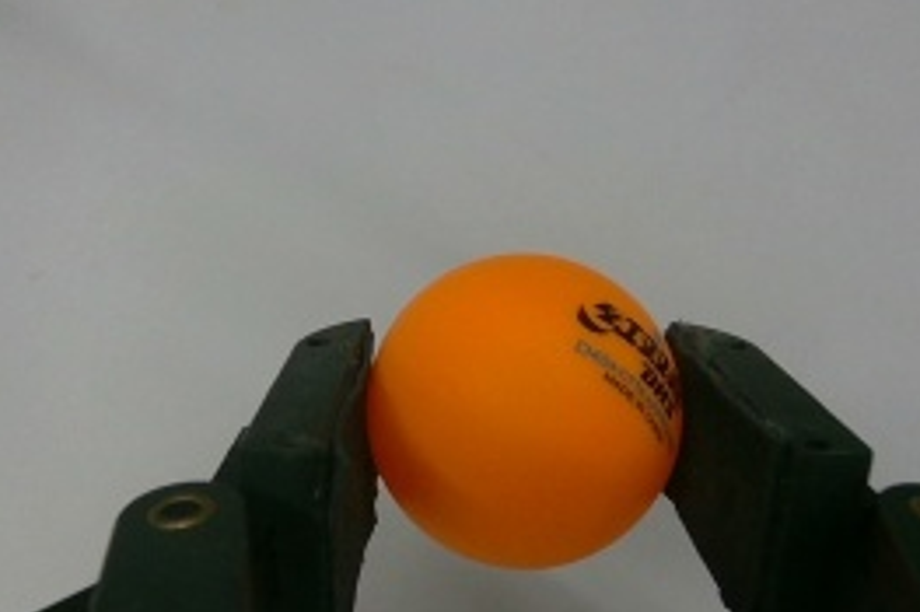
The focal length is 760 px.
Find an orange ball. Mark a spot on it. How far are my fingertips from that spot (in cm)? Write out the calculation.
Where the fingertips would meet: pixel (516, 396), depth ≈ 11.2 cm
Orange ball: pixel (522, 389), depth ≈ 7.8 cm
Forward = object depth − fingertip depth = 7.8 − 11.2 = -3.4 cm
Right of the fingertips ≈ -0.2 cm
Down from the fingertips ≈ -0.3 cm
Distance = √(forward² + right² + down²) = √((-3.4)² + (-0.2)² + (-0.3)²) = 3.4 cm
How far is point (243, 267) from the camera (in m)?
0.179
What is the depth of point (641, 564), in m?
0.149
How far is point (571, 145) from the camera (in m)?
0.195
